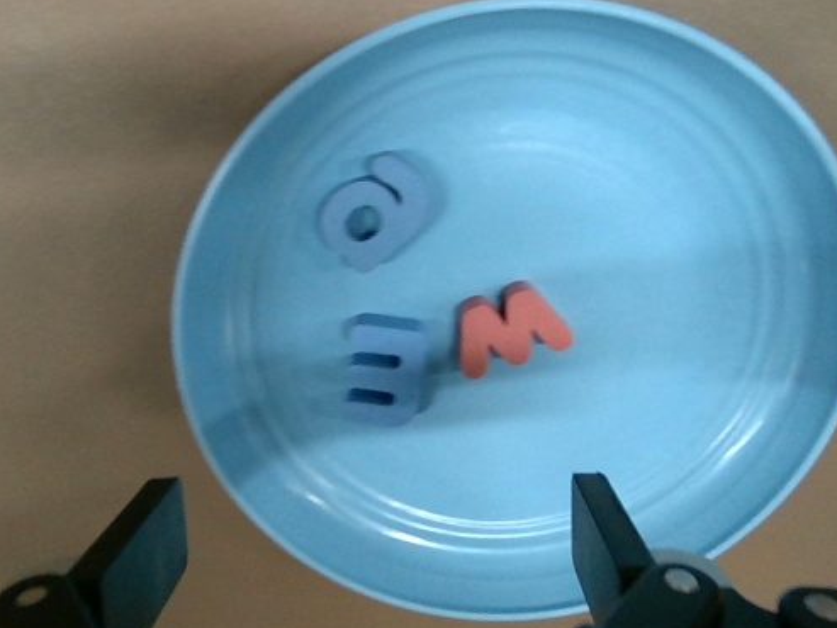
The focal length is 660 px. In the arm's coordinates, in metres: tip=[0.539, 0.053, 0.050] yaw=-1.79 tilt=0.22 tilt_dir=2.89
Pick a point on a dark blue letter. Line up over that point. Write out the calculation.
Dark blue letter: pixel (382, 369)
Where the gripper would land: (388, 387)
Gap right in the image ~ -0.001 m
Gap up in the image ~ 0.006 m
Image right, in the arm's axes = (cos(yaw), sin(yaw)) = (cos(-1.79), sin(-1.79)) = (-0.217, -0.976)
Image up, in the arm's axes = (-sin(yaw), cos(yaw)) = (0.976, -0.217)
Move = gap right * image right + gap up * image up = -0.001 * (-0.217, -0.976) + 0.006 * (0.976, -0.217) = (0.006, 0.000) m
Target = tip + move = (0.539, 0.053) + (0.006, 0.000) = (0.545, 0.053) m
Length of the move = sqrt(0.006**2 + 0.000**2) = 0.006 m
Lined up already (within 0.02 m)? 0.006 < 0.02, so yes
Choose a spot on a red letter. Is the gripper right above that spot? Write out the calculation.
Red letter: pixel (508, 328)
Where the gripper would land: (388, 387)
Gap right in the image ~ 0.037 m
Gap up in the image ~ 0.021 m
Image right, in the arm's axes = (cos(yaw), sin(yaw)) = (cos(-1.79), sin(-1.79)) = (-0.217, -0.976)
Image up, in the arm's axes = (-sin(yaw), cos(yaw)) = (0.976, -0.217)
Move = gap right * image right + gap up * image up = 0.037 * (-0.217, -0.976) + 0.021 * (0.976, -0.217) = (0.012, -0.041) m
Target = tip + move = (0.539, 0.053) + (0.012, -0.041) = (0.551, 0.012) m
Length of the move = sqrt(0.012**2 + (-0.041)**2) = 0.043 m
Lined up (within 0.02 m)? 0.043 >= 0.02, so no
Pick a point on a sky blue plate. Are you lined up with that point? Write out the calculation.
Sky blue plate: pixel (724, 173)
Where the gripper would land: (388, 387)
Gap right in the image ~ 0.098 m
Gap up in the image ~ 0.068 m
Image right, in the arm's axes = (cos(yaw), sin(yaw)) = (cos(-1.79), sin(-1.79)) = (-0.217, -0.976)
Image up, in the arm's axes = (-sin(yaw), cos(yaw)) = (0.976, -0.217)
Move = gap right * image right + gap up * image up = 0.098 * (-0.217, -0.976) + 0.068 * (0.976, -0.217) = (0.045, -0.110) m
Target = tip + move = (0.539, 0.053) + (0.045, -0.110) = (0.584, -0.057) m
Length of the move = sqrt(0.045**2 + (-0.110)**2) = 0.119 m
Lined up (within 0.02 m)? 0.119 >= 0.02, so no
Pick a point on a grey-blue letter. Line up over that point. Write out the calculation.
Grey-blue letter: pixel (369, 214)
Where the gripper would land: (388, 387)
Gap right in the image ~ -0.004 m
Gap up in the image ~ 0.055 m
Image right, in the arm's axes = (cos(yaw), sin(yaw)) = (cos(-1.79), sin(-1.79)) = (-0.217, -0.976)
Image up, in the arm's axes = (-sin(yaw), cos(yaw)) = (0.976, -0.217)
Move = gap right * image right + gap up * image up = -0.004 * (-0.217, -0.976) + 0.055 * (0.976, -0.217) = (0.055, -0.008) m
Target = tip + move = (0.539, 0.053) + (0.055, -0.008) = (0.594, 0.045) m
Length of the move = sqrt(0.055**2 + (-0.008)**2) = 0.056 m
Lined up already (within 0.02 m)? 0.056 >= 0.02, so no
